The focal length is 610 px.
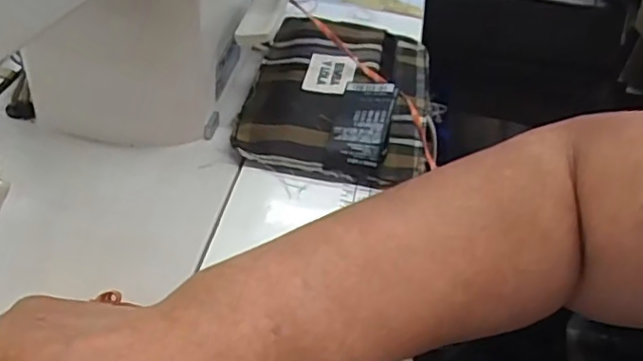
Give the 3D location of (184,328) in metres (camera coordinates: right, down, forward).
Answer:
(-0.054, 0.058, 0.241)

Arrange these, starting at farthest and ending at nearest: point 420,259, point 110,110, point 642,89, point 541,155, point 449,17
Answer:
1. point 449,17
2. point 642,89
3. point 110,110
4. point 541,155
5. point 420,259

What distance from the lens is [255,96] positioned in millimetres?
436

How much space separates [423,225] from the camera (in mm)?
285

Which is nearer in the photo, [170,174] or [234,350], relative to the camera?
[234,350]

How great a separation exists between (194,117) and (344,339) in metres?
0.202

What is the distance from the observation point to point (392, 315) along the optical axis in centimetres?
26.7

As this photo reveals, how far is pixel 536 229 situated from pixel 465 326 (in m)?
0.058

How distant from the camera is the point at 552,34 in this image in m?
0.723

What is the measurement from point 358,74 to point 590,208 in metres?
0.205

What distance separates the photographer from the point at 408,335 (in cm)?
27.1

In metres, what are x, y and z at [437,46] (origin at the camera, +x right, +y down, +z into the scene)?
(0.139, -0.160, 0.732)

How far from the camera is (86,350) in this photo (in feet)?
0.740

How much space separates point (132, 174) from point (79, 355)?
17.3 centimetres

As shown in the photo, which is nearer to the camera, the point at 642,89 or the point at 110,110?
the point at 110,110

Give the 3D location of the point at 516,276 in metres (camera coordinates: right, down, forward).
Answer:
(0.093, 0.045, 0.290)

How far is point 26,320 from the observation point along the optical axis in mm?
230

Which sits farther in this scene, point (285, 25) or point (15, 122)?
point (285, 25)

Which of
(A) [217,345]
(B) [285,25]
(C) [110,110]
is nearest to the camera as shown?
(A) [217,345]

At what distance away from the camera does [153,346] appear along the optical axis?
9.21 inches

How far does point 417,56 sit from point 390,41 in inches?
1.06

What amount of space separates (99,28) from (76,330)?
0.186 m

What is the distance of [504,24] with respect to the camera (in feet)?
2.332
